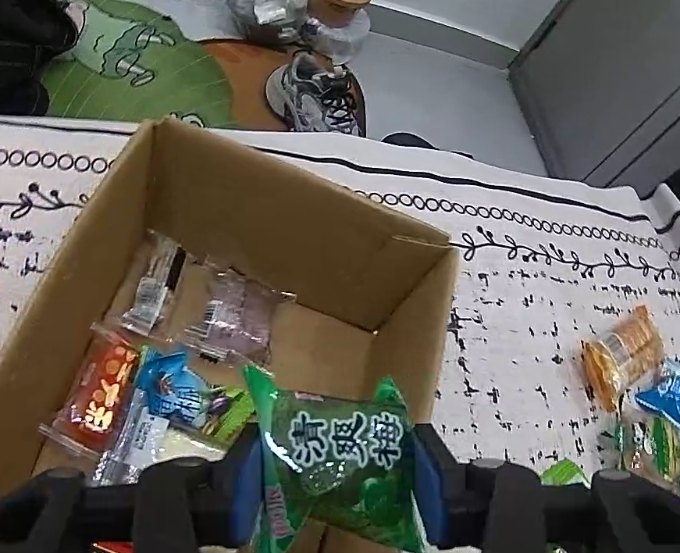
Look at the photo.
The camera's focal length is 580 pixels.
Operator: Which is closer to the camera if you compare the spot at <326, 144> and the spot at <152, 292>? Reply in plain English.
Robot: The spot at <152, 292> is closer to the camera.
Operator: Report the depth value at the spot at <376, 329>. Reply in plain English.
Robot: 12.9 inches from the camera.
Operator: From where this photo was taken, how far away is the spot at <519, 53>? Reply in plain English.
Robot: Close to 57.2 inches.
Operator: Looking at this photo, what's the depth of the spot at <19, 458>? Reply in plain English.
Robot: Its depth is about 7.9 inches.
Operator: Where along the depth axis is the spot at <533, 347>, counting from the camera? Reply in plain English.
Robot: Its depth is about 14.8 inches.
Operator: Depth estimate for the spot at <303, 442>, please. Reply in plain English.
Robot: Roughly 5.4 inches from the viewpoint.
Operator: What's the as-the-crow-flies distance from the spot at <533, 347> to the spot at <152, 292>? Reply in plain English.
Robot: About 9.7 inches, straight-line.
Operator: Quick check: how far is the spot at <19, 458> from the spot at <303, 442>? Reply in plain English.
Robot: My estimate is 5.6 inches.
